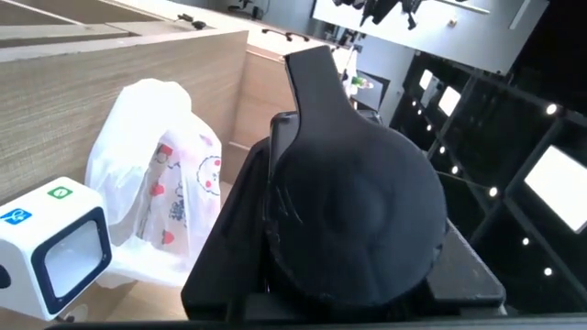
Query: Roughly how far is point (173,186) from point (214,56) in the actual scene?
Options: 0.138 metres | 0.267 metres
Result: 0.267 metres
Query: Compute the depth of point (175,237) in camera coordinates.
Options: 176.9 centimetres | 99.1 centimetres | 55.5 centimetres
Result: 55.5 centimetres
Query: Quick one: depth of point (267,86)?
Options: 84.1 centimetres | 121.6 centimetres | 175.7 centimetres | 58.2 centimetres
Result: 84.1 centimetres
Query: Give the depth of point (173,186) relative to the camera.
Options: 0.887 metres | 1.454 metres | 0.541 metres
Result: 0.541 metres
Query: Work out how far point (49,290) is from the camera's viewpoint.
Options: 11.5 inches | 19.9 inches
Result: 11.5 inches
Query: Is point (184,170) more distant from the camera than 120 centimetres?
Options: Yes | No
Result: No
